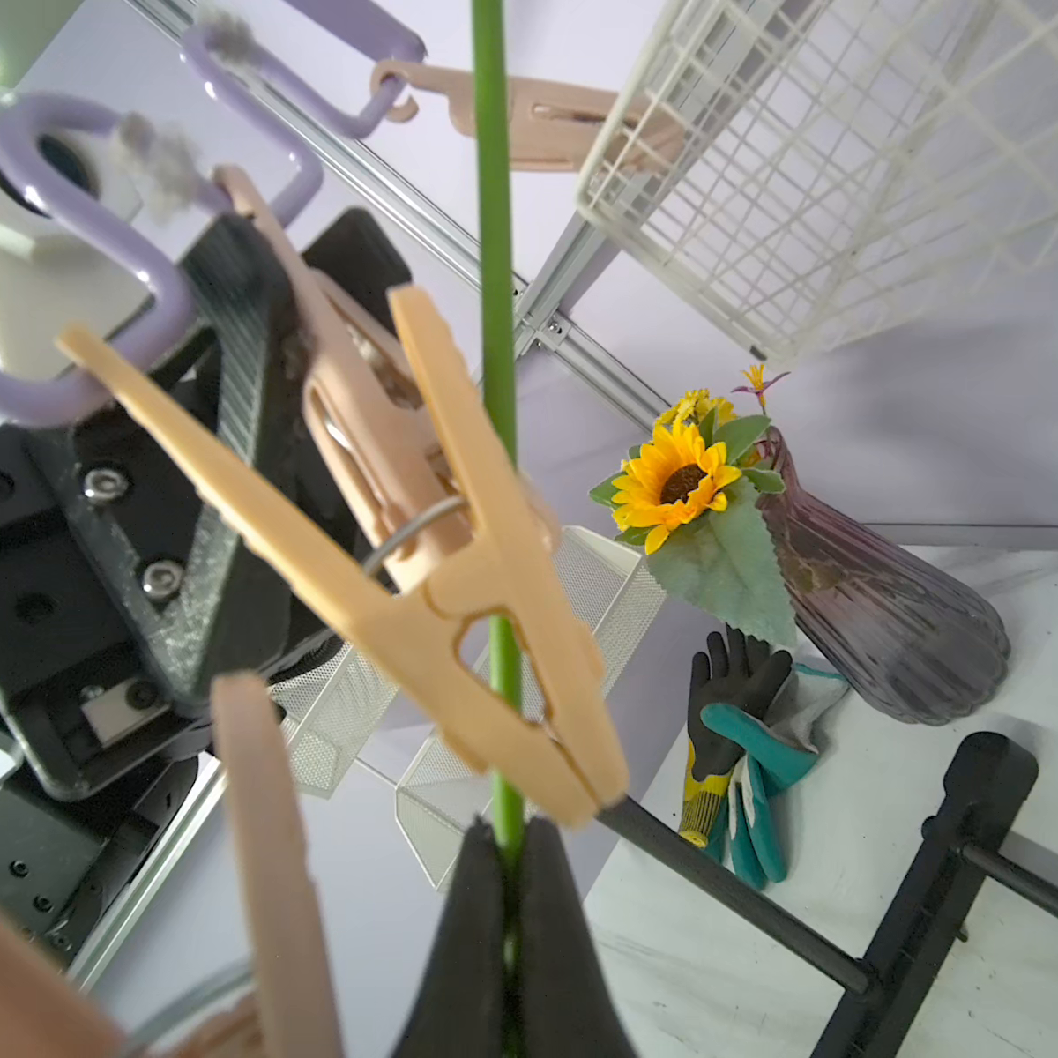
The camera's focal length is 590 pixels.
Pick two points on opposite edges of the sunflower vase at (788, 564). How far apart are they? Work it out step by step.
Actual size ≈ 27.7 cm
Endpoints: (645, 445), (967, 713)
Size in pixels = √((967 - 645)² + (713 - 445)²) = 419 px
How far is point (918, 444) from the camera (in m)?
0.47
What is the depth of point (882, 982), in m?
0.33
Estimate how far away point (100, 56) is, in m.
0.59
